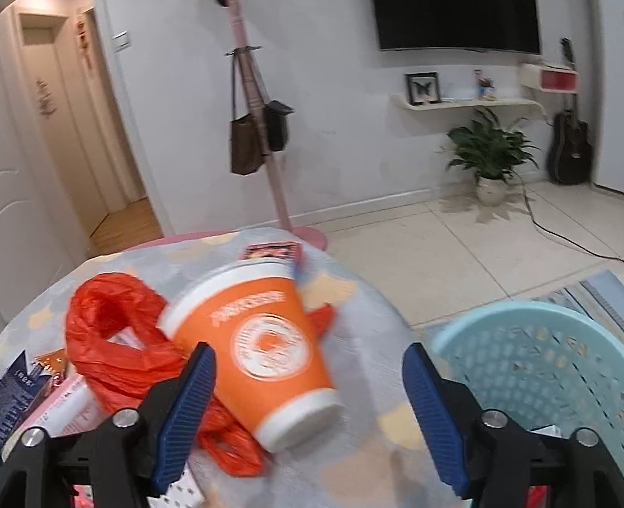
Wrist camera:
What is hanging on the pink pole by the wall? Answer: A brown bag and a dark item are hanging on the pink pole.
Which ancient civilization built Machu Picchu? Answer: The Inca civilization built Machu Picchu.
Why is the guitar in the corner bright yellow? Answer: It isn't yellow; the guitar is black.
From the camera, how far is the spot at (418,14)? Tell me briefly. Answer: About 4.5 feet.
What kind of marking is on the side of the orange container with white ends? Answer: It has white lettering above a round white emblem.
